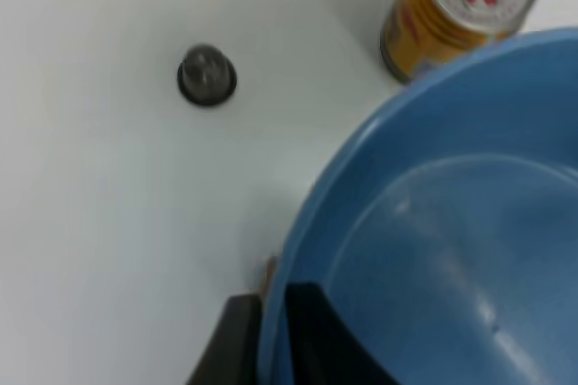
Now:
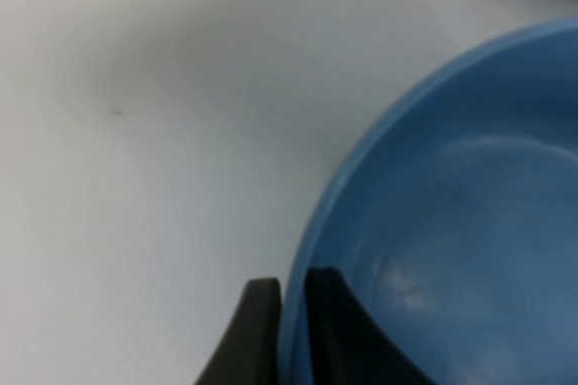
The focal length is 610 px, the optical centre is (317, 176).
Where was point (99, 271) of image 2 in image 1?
out of view
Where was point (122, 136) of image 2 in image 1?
out of view
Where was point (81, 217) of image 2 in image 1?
out of view
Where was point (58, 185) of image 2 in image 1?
out of view
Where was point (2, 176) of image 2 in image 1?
out of view
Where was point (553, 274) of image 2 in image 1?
out of view
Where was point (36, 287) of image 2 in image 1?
out of view
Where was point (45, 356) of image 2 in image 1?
out of view
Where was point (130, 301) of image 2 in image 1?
out of view
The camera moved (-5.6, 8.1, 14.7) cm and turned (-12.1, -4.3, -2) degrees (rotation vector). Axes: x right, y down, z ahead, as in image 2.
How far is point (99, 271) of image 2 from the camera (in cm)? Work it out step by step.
Same point in image 1: out of view, so can't triangulate
Depth by eye: about 21.0 cm
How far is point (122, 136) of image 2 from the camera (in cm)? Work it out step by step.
Same point in image 1: out of view, so can't triangulate
Depth by eye: about 21.0 cm
